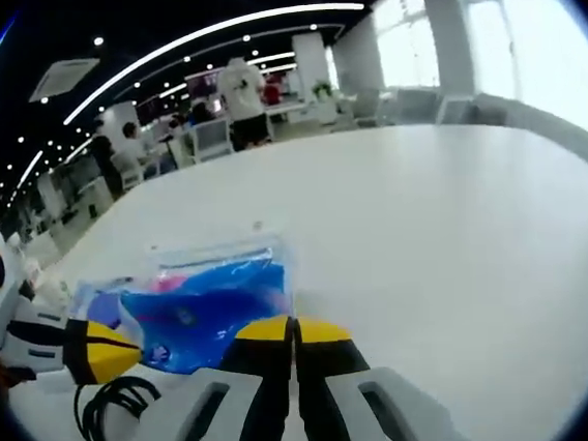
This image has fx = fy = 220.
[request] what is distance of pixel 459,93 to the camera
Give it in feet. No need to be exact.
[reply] 5 ft
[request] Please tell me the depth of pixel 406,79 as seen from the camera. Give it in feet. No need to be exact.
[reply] 9 ft
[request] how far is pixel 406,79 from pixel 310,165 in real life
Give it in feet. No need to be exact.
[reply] 11 ft
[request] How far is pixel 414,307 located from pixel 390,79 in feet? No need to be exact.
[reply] 14 ft
